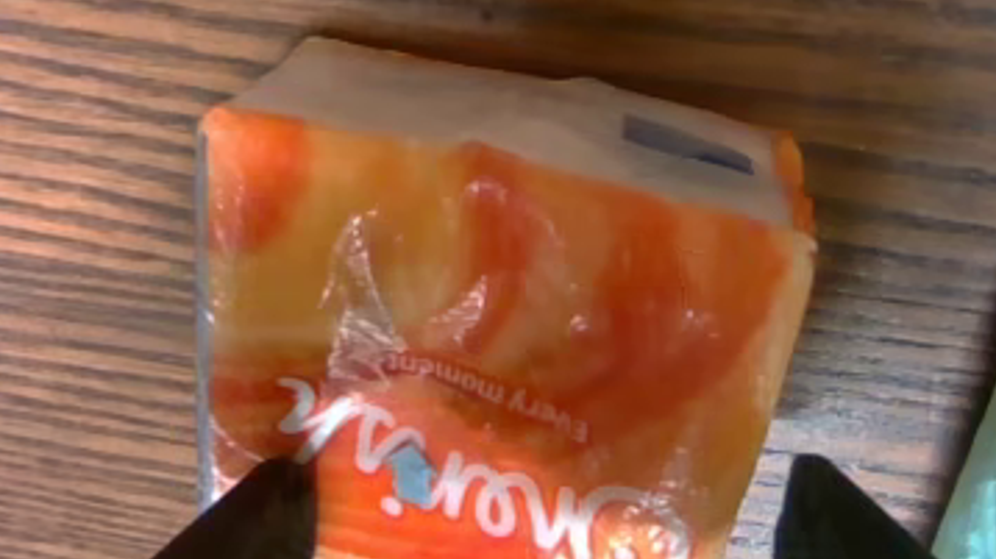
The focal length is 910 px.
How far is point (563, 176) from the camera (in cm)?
7.5
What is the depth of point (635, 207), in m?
0.075
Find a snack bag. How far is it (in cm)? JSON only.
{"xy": [504, 273], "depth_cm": 7.8}
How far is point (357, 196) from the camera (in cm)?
7.8
